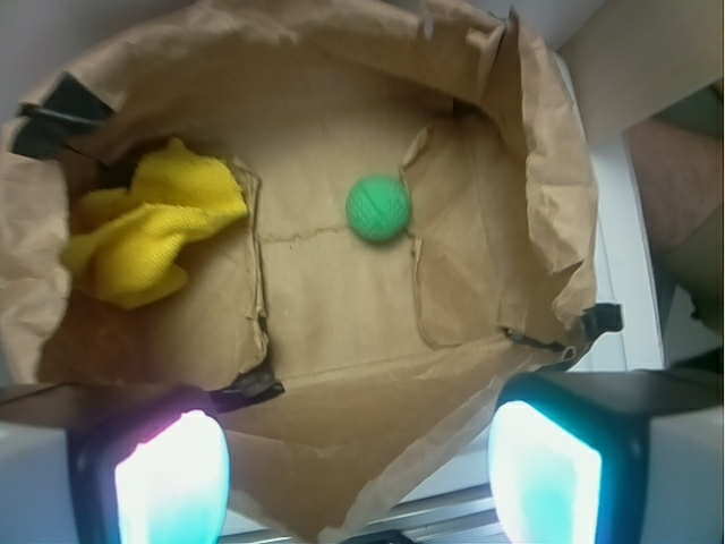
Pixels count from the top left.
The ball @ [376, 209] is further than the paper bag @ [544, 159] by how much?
8.6 centimeters
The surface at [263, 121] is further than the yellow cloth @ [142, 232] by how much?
5.6 centimeters
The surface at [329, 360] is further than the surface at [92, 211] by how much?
5.1 centimeters
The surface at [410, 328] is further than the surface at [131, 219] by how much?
6.3 centimeters
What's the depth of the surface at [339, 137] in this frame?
26.7 centimeters
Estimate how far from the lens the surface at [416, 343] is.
26.1 centimeters
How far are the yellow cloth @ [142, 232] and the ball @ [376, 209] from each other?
14.0 centimeters
